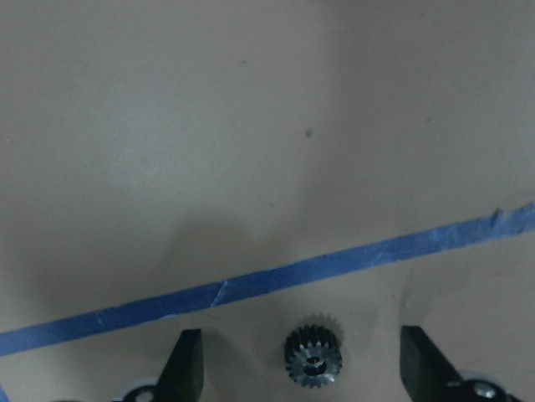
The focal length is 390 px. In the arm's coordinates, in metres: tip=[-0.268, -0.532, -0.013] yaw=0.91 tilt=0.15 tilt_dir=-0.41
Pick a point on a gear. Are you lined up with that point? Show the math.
Gear: pixel (313, 355)
Going straight down, the gripper lands at: (299, 341)
Gap right in the picture ~ 0.004 m
Gap up in the picture ~ 0.002 m
Picture right, in the arm's axes = (cos(yaw), sin(yaw)) = (cos(0.91), sin(0.91)) = (0.614, 0.790)
Picture up, in the arm's axes = (-sin(yaw), cos(yaw)) = (-0.790, 0.614)
Move = gap right * picture right + gap up * picture up = 0.004 * (0.614, 0.790) + 0.002 * (-0.790, 0.614) = (0.001, 0.004) m
New position = tip + move = (-0.268, -0.532) + (0.001, 0.004) = (-0.267, -0.528) m
Length of the move = sqrt(0.001**2 + 0.004**2) = 0.004 m
Lined up (within 0.02 m)? 0.004 < 0.02, so yes
